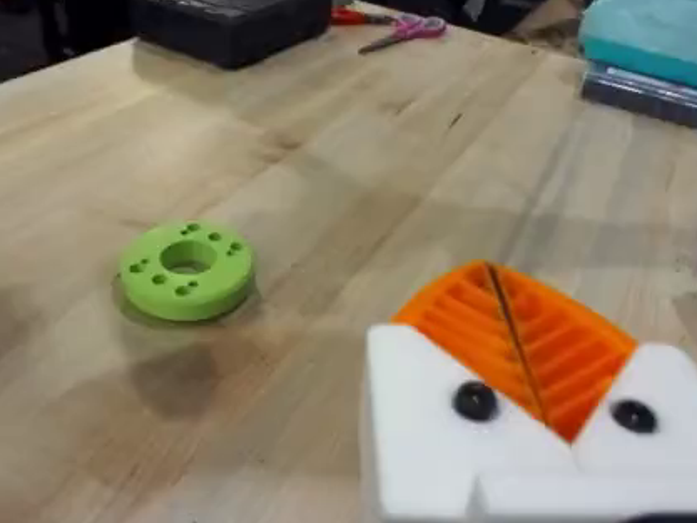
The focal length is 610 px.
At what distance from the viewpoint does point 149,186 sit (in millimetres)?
507

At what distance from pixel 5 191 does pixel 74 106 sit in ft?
0.54

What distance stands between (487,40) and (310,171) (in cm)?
49.9

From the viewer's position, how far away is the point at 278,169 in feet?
1.82

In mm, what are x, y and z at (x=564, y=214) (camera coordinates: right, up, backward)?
(192, 42, -546)

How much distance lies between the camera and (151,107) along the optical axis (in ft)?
2.04

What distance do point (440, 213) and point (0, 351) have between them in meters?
0.34

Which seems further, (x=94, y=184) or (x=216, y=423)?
(x=94, y=184)

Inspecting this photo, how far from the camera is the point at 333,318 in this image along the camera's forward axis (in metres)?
0.41

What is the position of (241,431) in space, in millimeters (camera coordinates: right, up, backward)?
(-58, -92, -329)

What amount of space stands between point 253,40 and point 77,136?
262 millimetres

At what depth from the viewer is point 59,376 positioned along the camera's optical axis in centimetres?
34.4

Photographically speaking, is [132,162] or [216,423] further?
[132,162]

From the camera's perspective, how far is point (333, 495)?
306 millimetres

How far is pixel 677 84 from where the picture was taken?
29.88 inches

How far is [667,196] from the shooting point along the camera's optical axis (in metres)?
0.59

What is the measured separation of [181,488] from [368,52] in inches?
26.06

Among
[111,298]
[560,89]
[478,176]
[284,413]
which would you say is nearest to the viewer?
[284,413]

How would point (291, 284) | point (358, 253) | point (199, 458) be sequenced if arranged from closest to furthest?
point (199, 458)
point (291, 284)
point (358, 253)

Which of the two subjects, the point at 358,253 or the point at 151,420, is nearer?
the point at 151,420

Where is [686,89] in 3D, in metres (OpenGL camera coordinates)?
(0.411, 0.210, -0.746)

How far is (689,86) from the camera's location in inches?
29.77

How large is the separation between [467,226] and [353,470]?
25.8 cm
